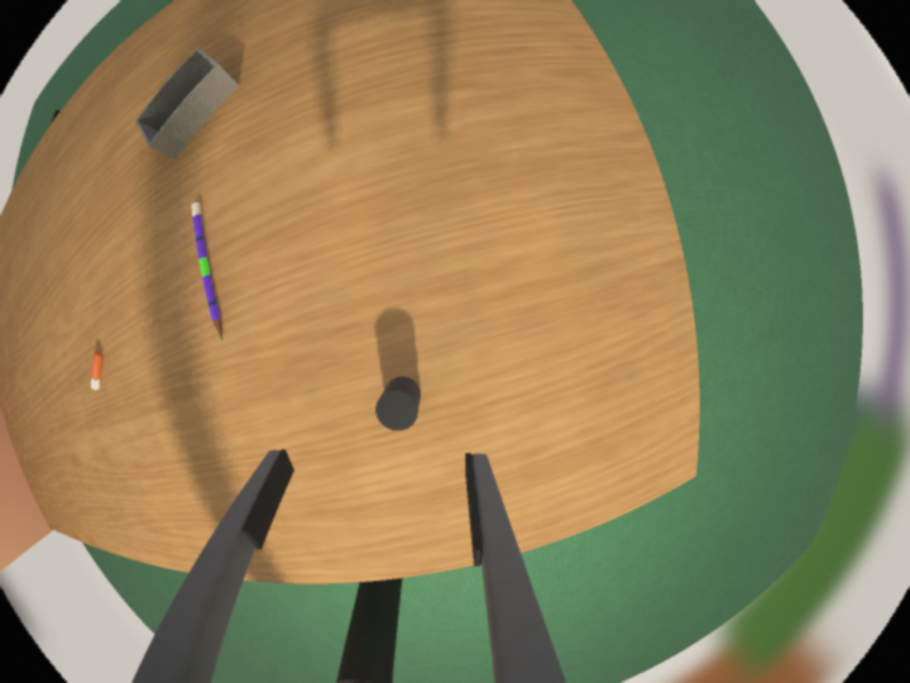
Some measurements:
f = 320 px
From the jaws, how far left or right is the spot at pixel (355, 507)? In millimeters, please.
53 mm to the left
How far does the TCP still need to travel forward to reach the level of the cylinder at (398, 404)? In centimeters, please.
8.3 cm
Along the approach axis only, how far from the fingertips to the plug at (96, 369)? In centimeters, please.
10.7 cm
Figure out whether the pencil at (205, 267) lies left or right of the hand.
Left
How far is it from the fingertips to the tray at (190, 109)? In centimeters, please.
32.9 cm
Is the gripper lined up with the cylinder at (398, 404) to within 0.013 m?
No
